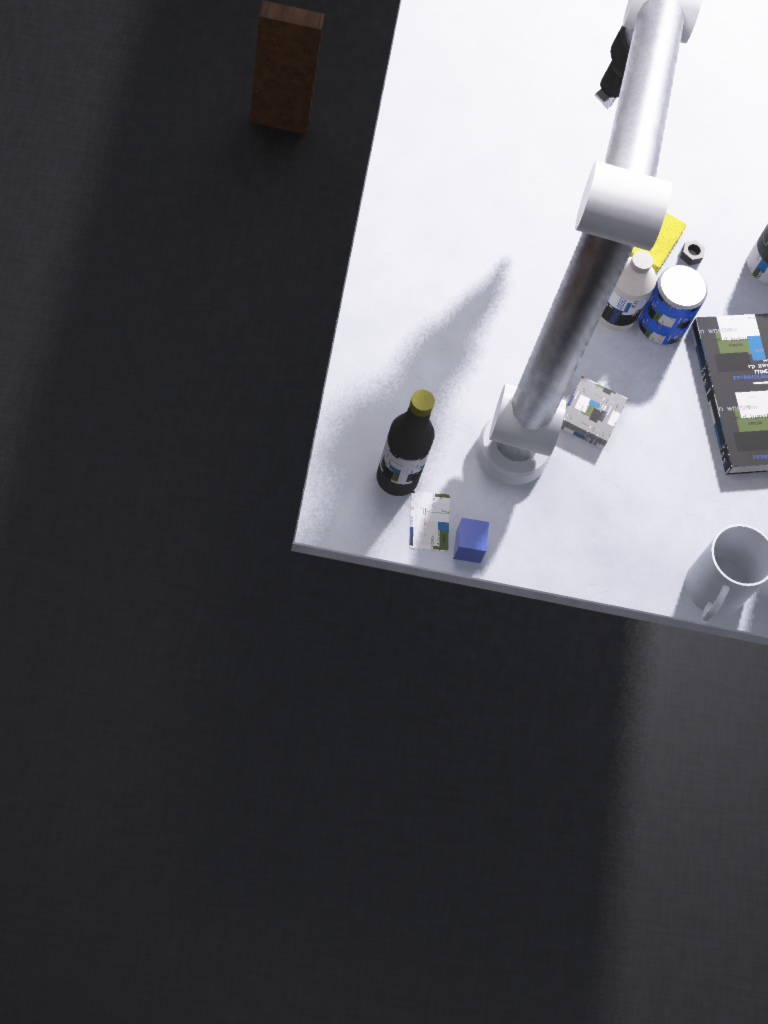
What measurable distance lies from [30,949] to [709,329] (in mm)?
1578

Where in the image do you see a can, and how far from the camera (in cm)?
(672, 304), 228.2 cm

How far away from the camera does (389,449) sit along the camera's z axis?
2.124 m

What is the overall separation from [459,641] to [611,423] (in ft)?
3.148

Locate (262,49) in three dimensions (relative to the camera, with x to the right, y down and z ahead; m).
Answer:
(-0.254, -0.968, 3.347)

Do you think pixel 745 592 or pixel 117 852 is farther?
pixel 117 852

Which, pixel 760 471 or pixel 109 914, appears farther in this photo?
pixel 109 914

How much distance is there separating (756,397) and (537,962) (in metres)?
1.178

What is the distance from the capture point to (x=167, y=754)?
9.777ft

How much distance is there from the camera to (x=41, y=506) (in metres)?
3.145

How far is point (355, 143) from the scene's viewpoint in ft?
11.788

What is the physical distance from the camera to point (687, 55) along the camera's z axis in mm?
2610

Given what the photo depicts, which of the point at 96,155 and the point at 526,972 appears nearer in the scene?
the point at 526,972

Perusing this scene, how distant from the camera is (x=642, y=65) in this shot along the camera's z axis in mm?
1921

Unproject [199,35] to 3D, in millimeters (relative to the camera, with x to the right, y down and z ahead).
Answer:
(-422, -1089, 3656)

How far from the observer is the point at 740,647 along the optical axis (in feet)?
10.571

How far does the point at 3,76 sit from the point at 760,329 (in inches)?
76.62

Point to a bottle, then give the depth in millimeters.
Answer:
[630, 293], 2287 millimeters

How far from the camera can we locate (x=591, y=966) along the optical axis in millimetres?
2927
